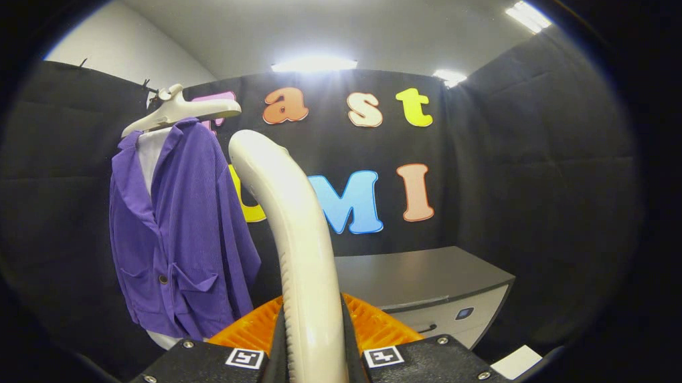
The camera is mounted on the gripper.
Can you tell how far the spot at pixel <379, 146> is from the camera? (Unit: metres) 1.011 meters.
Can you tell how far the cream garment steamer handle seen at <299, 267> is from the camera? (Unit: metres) 0.105 meters.
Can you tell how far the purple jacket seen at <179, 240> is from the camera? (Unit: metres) 0.333 meters.
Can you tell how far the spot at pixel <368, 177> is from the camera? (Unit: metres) 0.984 meters.
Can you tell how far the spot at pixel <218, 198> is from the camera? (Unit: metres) 0.384 meters.
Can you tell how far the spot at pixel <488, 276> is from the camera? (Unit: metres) 0.371 meters.
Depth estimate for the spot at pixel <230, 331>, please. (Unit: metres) 0.075 meters.
